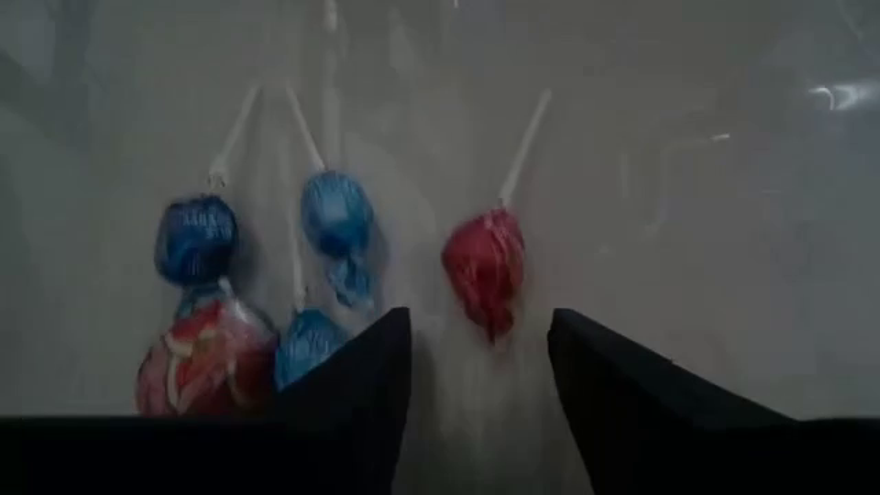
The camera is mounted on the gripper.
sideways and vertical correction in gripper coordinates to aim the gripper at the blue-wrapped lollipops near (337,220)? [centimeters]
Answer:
left by 3.8 cm; up by 2.2 cm
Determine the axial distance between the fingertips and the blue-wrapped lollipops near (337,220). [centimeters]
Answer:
roughly 1.4 cm
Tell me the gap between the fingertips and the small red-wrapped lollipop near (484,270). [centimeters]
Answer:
roughly 1.5 cm
